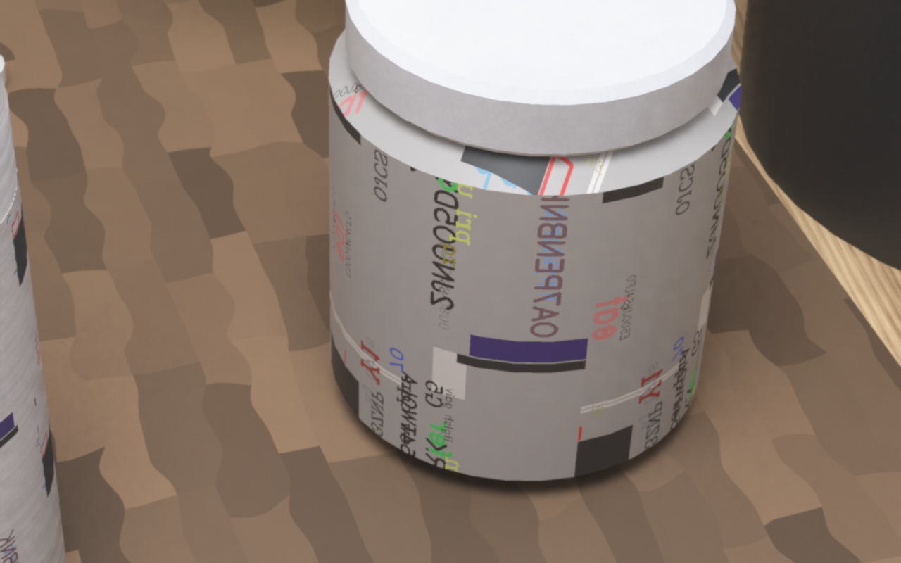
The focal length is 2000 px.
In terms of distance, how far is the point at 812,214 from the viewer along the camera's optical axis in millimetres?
503

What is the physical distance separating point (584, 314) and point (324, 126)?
0.510 ft

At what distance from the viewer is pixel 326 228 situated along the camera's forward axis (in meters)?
0.492

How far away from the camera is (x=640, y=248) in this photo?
0.386 metres

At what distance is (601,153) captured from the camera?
0.373 metres

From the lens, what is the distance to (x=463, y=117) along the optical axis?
368 mm

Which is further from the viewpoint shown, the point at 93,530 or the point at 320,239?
the point at 320,239

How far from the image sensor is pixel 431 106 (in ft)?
1.214

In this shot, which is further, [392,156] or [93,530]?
[93,530]

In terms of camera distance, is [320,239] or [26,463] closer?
[26,463]

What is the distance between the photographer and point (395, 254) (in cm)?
39.3

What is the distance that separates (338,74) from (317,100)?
0.139 m

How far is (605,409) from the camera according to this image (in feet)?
1.345

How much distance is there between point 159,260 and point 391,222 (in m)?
0.109

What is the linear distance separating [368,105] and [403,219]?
0.023m

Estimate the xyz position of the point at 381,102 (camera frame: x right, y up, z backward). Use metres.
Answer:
(-0.013, 0.034, -0.380)

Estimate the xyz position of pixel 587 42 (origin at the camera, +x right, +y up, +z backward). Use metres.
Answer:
(0.026, 0.045, -0.375)
